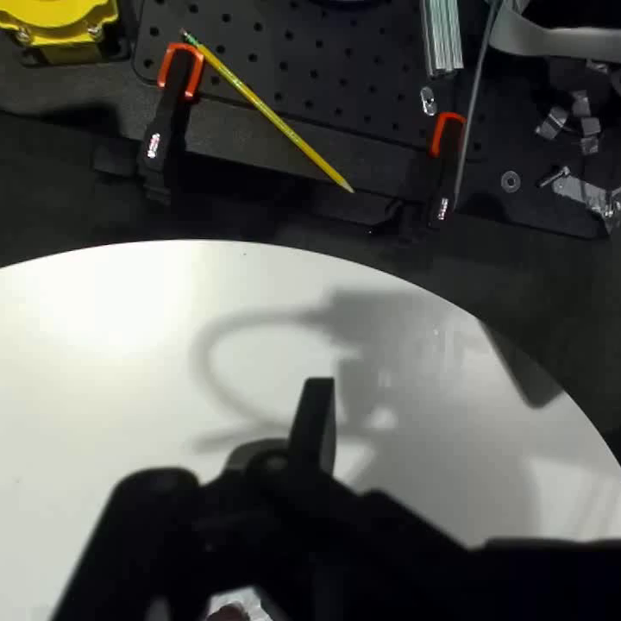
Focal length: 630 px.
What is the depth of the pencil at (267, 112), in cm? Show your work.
Real size: about 19.2 cm
Endpoints: (181, 30), (352, 192)
Size in pixels = sqrt((352 - 181)^2 + (192 - 30)^2) = 236 px
Depth = focal length * real size / size in pixels = 630 * 19.2 / 236 = 51.3 cm
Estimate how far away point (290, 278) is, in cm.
57.3
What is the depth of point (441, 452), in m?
0.614
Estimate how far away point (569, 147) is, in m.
0.627
